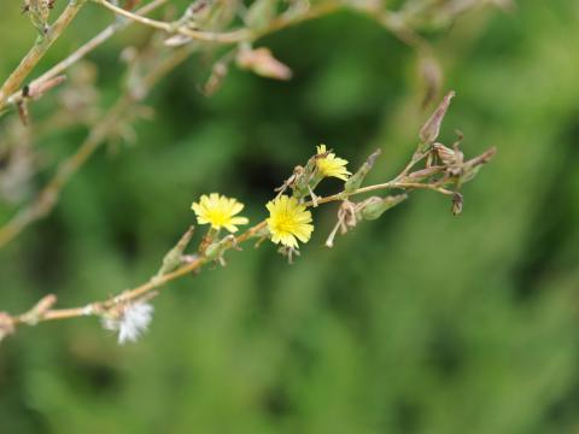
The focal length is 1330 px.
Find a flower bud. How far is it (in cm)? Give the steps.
Position in the image: (263, 64)
Edge pixels: (238, 53), (291, 75)
Size in pixels = sqrt((291 - 238)^2 + (75 - 53)^2) = 57 px
Real size: about 1.4 cm
Depth = focal length * real size / size in pixels = 1330 * 1.4 / 57 = 32.7 cm
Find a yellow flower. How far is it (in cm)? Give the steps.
Position in the image: (218, 212)
Edge pixels: (191, 205), (249, 221)
Size in pixels = sqrt((249 - 191)^2 + (221 - 205)^2) = 60 px
Real size: about 1.1 cm
Depth = focal length * real size / size in pixels = 1330 * 1.1 / 60 = 24.4 cm
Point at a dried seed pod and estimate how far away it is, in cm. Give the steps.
Position in the image: (436, 121)
Edge pixels: (423, 142), (452, 91)
Size in pixels = sqrt((452 - 423)^2 + (142 - 91)^2) = 59 px
Real size: about 1.1 cm
Depth = focal length * real size / size in pixels = 1330 * 1.1 / 59 = 24.8 cm
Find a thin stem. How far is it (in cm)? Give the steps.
Position in the image: (189, 268)
Edge pixels: (12, 322), (436, 188)
Size in pixels = sqrt((436 - 12)^2 + (322 - 188)^2) = 445 px
Real size: about 8.7 cm
Depth = focal length * real size / size in pixels = 1330 * 8.7 / 445 = 26.0 cm
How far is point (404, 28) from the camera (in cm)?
35.9
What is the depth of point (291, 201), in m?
0.244
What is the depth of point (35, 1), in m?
0.247
